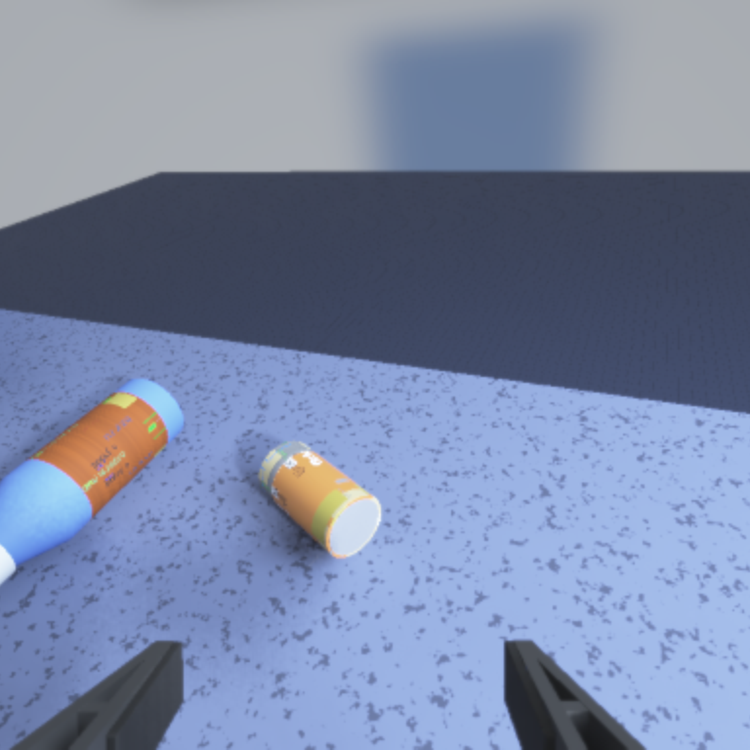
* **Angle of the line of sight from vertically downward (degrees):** 58
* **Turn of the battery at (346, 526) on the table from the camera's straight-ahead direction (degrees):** 37
